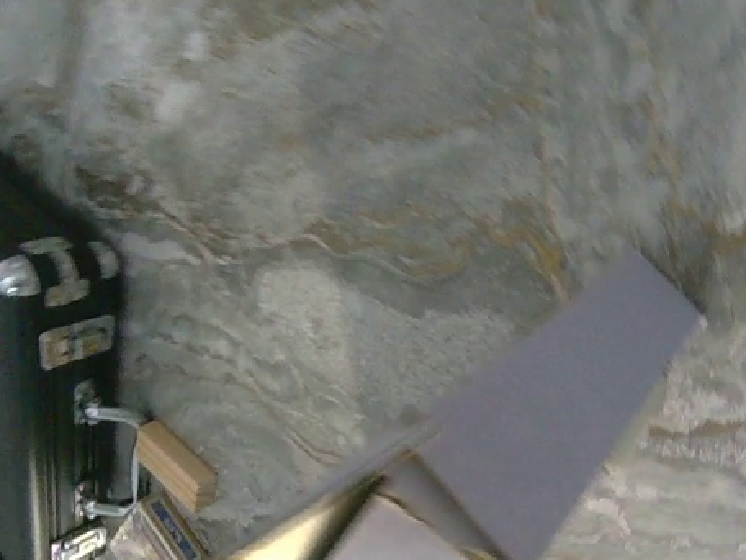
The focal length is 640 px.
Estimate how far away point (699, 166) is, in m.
0.185
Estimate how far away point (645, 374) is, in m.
0.155
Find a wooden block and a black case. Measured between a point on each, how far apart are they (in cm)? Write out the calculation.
Wooden block: pixel (185, 477), depth ≈ 38.9 cm
Black case: pixel (25, 282), depth ≈ 32.8 cm
Difference across the image ≈ 12.5 cm
Depth difference = 38.9 - 32.8 = 6.1 cm
Total distance = sqrt(difference across the image^2 + depth difference^2) = sqrt(12.5^2 + 6.1^2) = 13.9 cm
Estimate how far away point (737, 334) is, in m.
0.195
